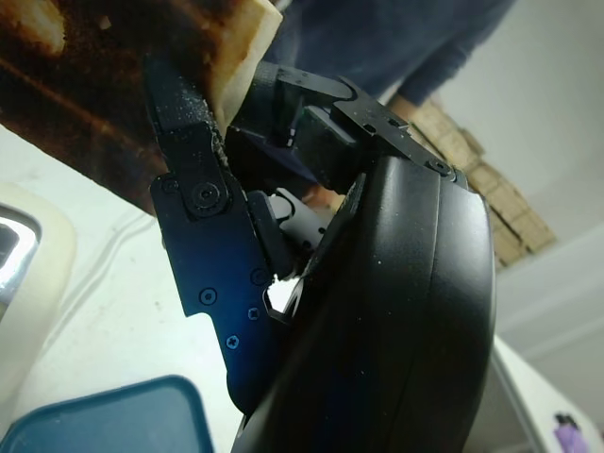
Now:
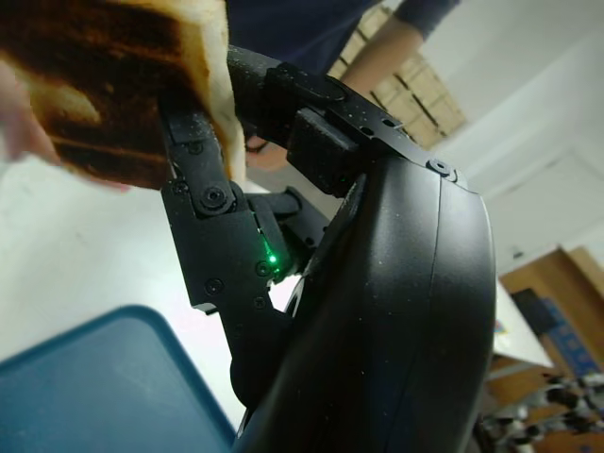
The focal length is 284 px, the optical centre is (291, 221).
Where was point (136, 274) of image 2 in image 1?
[189, 346]
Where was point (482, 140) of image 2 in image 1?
[577, 262]
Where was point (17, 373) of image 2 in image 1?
[79, 412]
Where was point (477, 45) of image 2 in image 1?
[562, 165]
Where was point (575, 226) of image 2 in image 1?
out of view
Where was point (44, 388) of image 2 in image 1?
[93, 432]
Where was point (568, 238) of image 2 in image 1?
out of view
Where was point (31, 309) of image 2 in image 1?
[106, 359]
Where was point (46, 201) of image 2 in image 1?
[143, 272]
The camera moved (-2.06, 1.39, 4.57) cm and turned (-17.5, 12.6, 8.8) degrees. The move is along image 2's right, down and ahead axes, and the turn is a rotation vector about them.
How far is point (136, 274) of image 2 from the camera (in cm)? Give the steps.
Same point in image 1: (189, 346)
Lens distortion: small
Without the rotation = (189, 346) rotated by (17.5, -12.6, -8.8) degrees = (140, 278)
Parallax in x = 140 - 136 = 4 px, too small to triangulate
Estimated depth ~ 30.6 cm
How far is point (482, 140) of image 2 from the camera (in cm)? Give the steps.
Same point in image 1: (577, 262)
Lens distortion: too large to triangulate
Estimated depth ~ 364.7 cm
